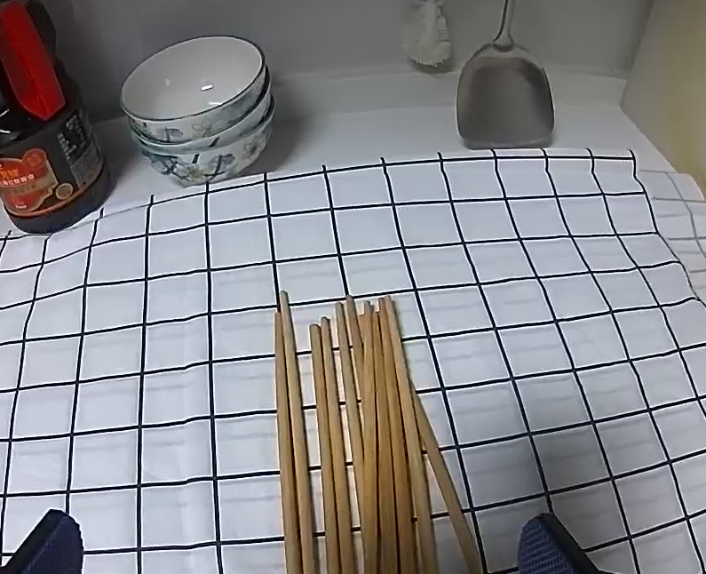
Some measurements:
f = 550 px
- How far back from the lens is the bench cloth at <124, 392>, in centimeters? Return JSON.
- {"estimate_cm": 32.1}
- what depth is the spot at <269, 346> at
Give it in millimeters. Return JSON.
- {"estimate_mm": 344}
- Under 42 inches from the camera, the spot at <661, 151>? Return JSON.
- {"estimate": true}
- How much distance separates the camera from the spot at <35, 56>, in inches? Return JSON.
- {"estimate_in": 12.3}
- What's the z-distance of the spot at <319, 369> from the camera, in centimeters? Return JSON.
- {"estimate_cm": 33.3}
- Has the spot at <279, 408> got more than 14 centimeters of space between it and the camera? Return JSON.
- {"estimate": true}
